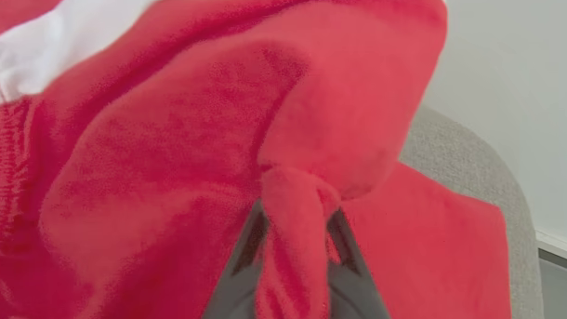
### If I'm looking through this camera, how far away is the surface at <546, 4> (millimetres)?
~356mm

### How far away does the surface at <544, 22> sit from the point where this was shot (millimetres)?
~369mm

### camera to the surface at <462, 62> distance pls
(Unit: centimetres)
~41.9cm

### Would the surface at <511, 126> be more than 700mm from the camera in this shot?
no

